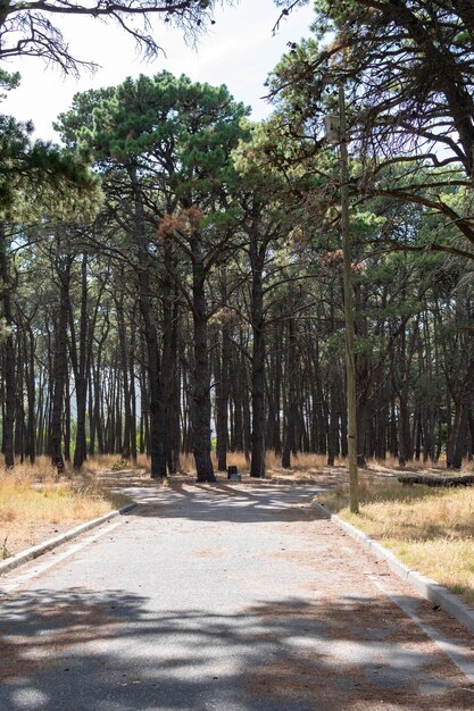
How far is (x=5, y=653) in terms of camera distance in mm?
5668

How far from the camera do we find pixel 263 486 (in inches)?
1038

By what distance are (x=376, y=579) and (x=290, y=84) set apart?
790cm

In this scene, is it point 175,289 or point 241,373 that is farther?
point 241,373

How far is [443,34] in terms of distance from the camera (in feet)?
39.2

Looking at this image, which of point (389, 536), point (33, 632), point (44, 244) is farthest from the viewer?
point (44, 244)

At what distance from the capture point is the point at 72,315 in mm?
43875

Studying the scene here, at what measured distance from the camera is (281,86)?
40.2 feet

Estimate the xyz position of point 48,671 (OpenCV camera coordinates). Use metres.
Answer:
(-1.24, 2.08, 5.14)

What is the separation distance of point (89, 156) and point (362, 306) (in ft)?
83.2

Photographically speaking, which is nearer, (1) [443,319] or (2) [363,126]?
(2) [363,126]

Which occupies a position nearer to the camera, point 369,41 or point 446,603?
point 446,603

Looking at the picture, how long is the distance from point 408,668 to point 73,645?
2.44 metres

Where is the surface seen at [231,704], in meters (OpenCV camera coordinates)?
(-0.03, 1.97, 4.41)

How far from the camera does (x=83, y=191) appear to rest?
39.1ft

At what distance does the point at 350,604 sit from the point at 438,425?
59.9 meters

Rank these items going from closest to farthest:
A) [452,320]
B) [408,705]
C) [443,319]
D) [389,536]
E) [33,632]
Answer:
[408,705] < [33,632] < [389,536] < [452,320] < [443,319]

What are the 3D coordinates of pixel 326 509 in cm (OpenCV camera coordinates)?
(192, 329, 1669)

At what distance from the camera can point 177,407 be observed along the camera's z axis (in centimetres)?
4091

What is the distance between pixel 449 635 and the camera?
6.20m

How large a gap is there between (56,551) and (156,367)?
18.9m

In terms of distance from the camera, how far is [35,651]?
5.70 metres

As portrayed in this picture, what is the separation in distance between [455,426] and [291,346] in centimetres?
972
